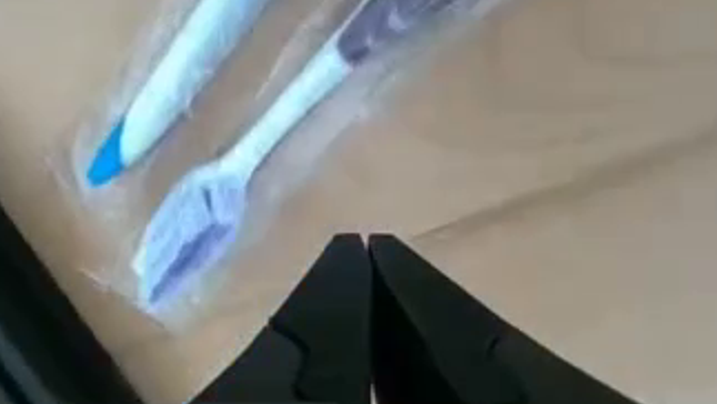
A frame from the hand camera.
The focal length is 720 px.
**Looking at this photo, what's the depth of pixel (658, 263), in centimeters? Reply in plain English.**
From the lens, pixel (658, 263) is about 13.7 cm away.

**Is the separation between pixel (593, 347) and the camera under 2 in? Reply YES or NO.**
NO

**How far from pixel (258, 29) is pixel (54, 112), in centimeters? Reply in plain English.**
Measured point to point, pixel (54, 112) and pixel (258, 29) are 5.3 cm apart.

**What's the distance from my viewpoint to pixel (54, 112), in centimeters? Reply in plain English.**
Seen from the camera, pixel (54, 112) lies at a depth of 15.1 cm.

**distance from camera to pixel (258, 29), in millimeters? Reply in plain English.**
The z-distance from the camera to pixel (258, 29) is 132 mm.

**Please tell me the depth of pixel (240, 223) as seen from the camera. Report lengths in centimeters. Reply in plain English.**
The estimated depth of pixel (240, 223) from the camera is 15.4 cm.

